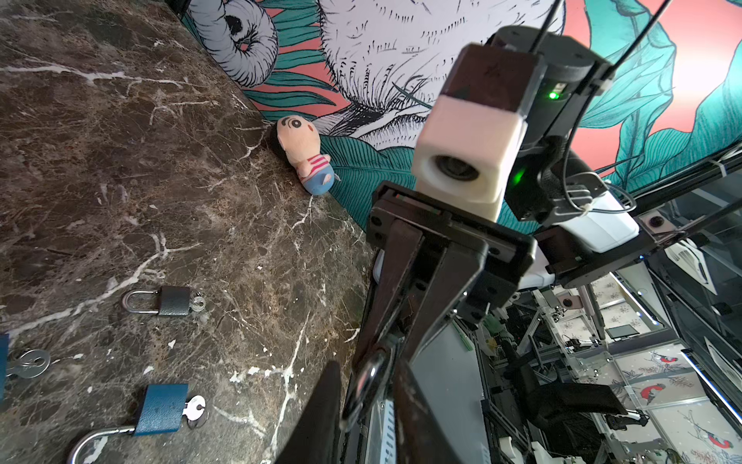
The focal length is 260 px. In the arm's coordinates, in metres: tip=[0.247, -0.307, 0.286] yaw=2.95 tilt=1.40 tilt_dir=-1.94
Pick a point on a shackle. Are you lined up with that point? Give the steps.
Shackle: at (363, 386)
Going straight down, the gripper lands: below the image
Offset right in the image: about 0.017 m
Offset up in the image: about 0.003 m
Image right, in the arm's axes = (cos(yaw), sin(yaw)) = (cos(2.95), sin(2.95)) = (-0.982, 0.190)
Image up, in the arm's axes = (-sin(yaw), cos(yaw)) = (-0.190, -0.982)
Move = offset right * image right + offset up * image up = 0.017 * (-0.982, 0.190) + 0.003 * (-0.190, -0.982) = (-0.017, 0.000) m
New position = tip + move = (0.247, -0.307) + (-0.017, 0.000) = (0.230, -0.307) m
Distance to move = sqrt((-0.017)^2 + 0.000^2) = 0.017 m
Lined up (within 0.02 m)? 0.017 < 0.02, so yes
